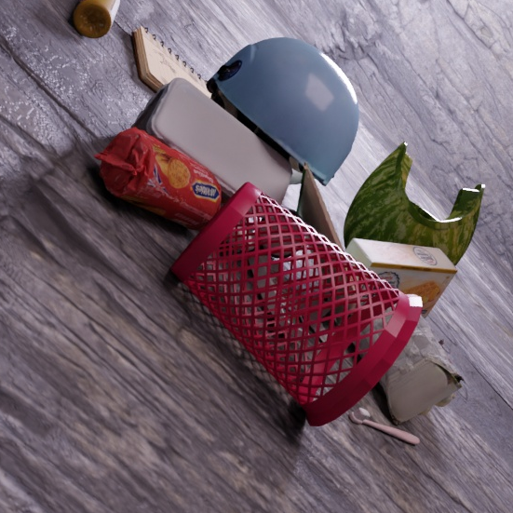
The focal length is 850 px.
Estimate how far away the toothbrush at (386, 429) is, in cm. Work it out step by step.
Edges: (349, 411), (419, 439)
Physical size across the view ≈ 10.0 cm
Apparent size = √((419 - 349)² + (439 - 411)²) = 75 px
Distance = focal length · physical size / apparent size = 850 · 10.0 / 75 = 113.3 cm
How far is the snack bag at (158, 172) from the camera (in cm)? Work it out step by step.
Edges: (104, 148), (216, 213)
Physical size across the view ≈ 14.7 cm
Apparent size = √((216 - 104)² + (213 - 148)²) = 129 px
Distance = focal length · physical size / apparent size = 850 · 14.7 / 129 = 96.9 cm
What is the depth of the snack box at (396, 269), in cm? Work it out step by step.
Edges: (352, 239), (433, 306)
Physical size across the view ≈ 16.4 cm
Apparent size = √((433 - 352)² + (306 - 239)²) = 105 px
Distance = focal length · physical size / apparent size = 850 · 16.4 / 105 = 132.8 cm
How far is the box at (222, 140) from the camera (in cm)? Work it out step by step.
Edges: (153, 97), (284, 198)
Physical size across the view ≈ 21.3 cm
Apparent size = √((284 - 153)² + (198 - 97)²) = 165 px
Distance = focal length · physical size / apparent size = 850 · 21.3 / 165 = 109.7 cm
